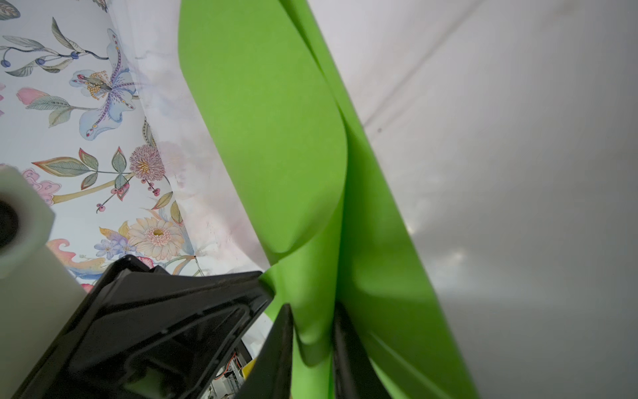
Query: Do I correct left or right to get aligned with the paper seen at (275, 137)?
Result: Left, I think.
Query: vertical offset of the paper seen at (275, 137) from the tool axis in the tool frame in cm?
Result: The paper seen at (275, 137) is 6.6 cm up.
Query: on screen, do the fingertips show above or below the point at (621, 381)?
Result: The fingertips appear above the point at (621, 381) in the picture.
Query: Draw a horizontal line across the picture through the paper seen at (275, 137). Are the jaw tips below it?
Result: Yes.
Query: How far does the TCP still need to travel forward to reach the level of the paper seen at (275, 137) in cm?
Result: 1.9 cm more.
